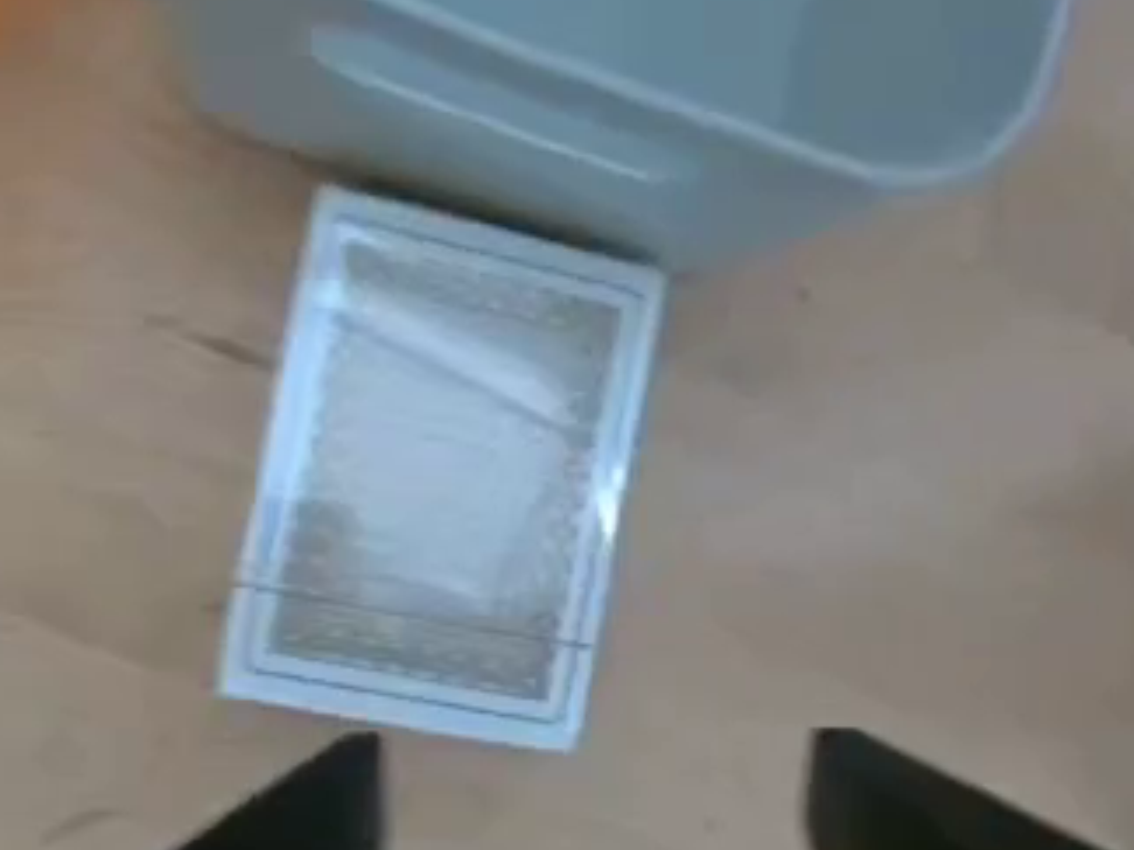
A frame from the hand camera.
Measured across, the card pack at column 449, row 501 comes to 2.9in.
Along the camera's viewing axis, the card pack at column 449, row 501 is 9.0in out.
